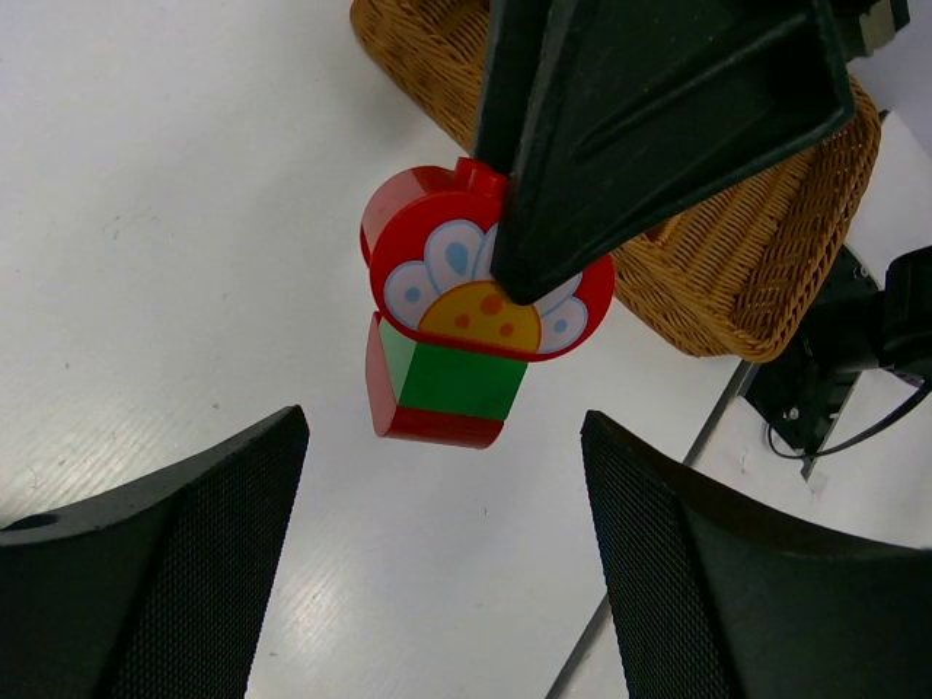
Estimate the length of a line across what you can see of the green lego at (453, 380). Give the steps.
True size ≈ 3.5 cm
Edges: (387, 360), (512, 398)
Size in the image = √((512 - 387)² + (398 - 360)²) = 131 px
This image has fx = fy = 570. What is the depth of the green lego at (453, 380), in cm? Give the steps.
Depth = focal length · true size / size in the image = 570 · 3.5 / 131 = 15.2 cm
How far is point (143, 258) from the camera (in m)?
0.319
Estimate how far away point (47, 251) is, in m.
0.302
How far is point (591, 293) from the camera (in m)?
0.141
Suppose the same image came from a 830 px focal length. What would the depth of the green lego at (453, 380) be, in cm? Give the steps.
Depth = focal length · true size / size in the image = 830 · 3.5 / 131 = 22.2 cm
